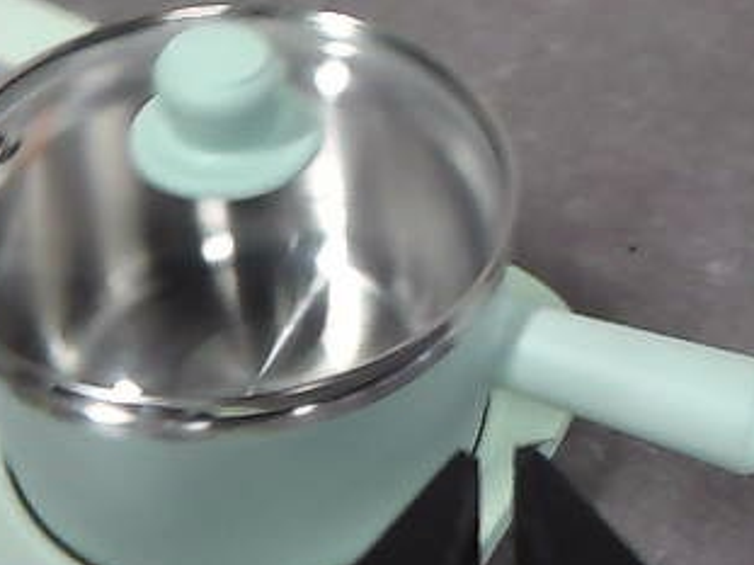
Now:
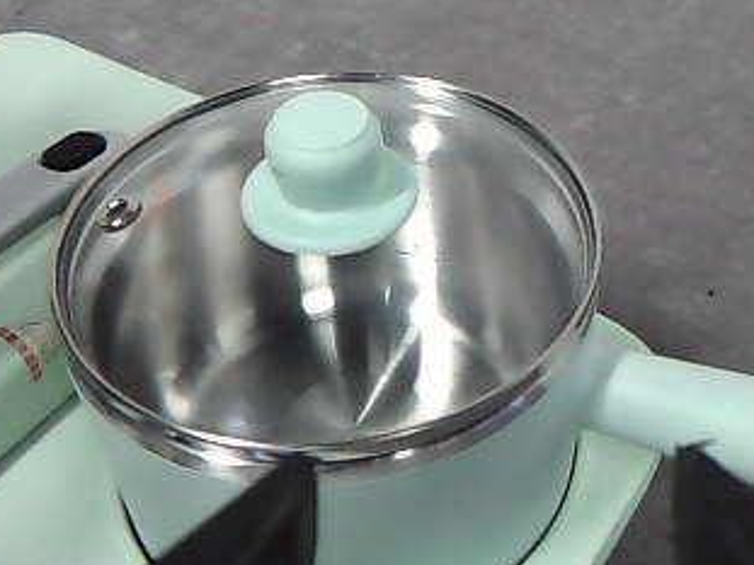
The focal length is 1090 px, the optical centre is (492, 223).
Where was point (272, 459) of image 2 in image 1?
[161, 415]
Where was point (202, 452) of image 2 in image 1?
[84, 407]
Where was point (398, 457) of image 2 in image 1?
[298, 413]
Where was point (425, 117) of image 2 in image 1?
[332, 58]
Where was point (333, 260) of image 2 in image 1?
[232, 205]
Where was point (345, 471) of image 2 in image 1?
[241, 428]
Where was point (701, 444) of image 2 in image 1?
[613, 404]
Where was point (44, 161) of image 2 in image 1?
out of view
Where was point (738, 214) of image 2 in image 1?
[661, 170]
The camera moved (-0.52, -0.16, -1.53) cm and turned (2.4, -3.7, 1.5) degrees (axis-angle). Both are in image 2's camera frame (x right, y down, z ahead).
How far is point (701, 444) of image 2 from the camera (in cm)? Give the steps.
Same point in image 1: (613, 404)
Lens distortion: small
With the camera's turn undone = (613, 404) rotated by (-2.4, 3.7, -1.5) degrees = (692, 449)
Disparity in x = 692 - 701 = -9 px, too small to triangulate
Depth: about 31.0 cm
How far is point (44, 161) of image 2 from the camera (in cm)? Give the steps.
Same point in image 1: out of view, so can't triangulate
Depth: about 37.1 cm
